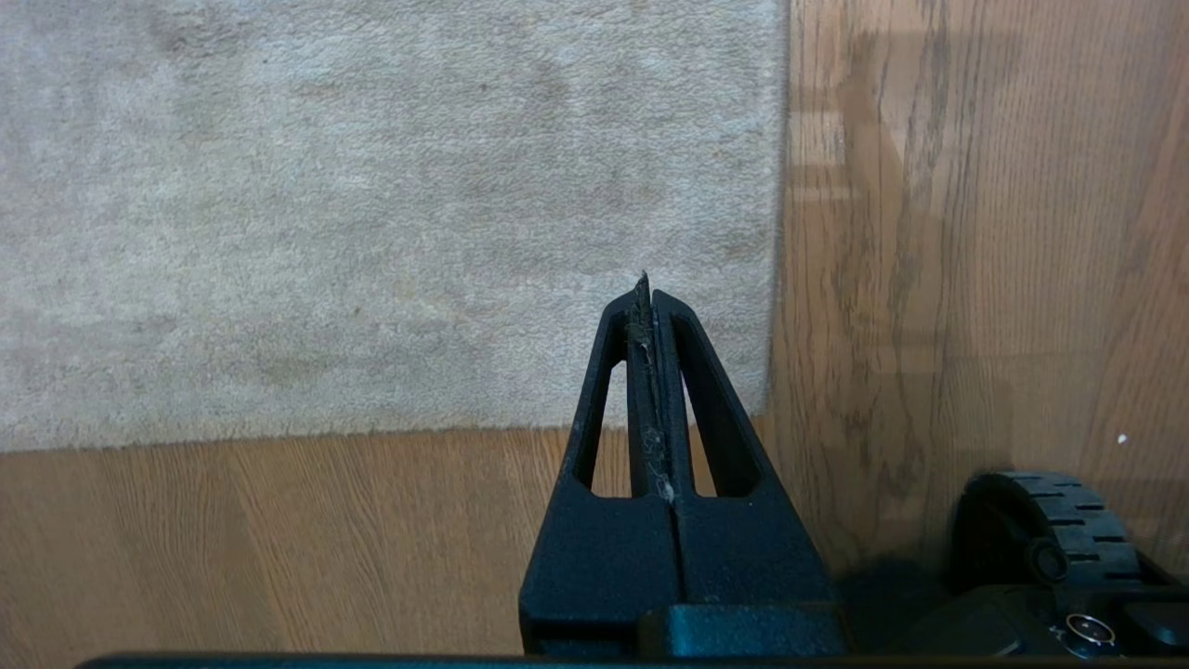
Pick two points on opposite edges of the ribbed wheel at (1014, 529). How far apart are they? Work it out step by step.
Physical size ≈ 12.8 cm
Endpoints: (953, 532), (1122, 525)
Apparent size = √((1122 - 953)² + (532 - 525)²) = 169 px
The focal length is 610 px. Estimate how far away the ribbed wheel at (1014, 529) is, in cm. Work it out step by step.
Depth = focal length · physical size / apparent size = 610 · 12.8 / 169 = 46.2 cm
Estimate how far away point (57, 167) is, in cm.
47.3
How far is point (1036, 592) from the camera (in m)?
0.366
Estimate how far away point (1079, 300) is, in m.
0.487
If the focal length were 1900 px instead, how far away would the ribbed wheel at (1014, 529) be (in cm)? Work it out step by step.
Depth = focal length · physical size / apparent size = 1900 · 12.8 / 169 = 143.9 cm
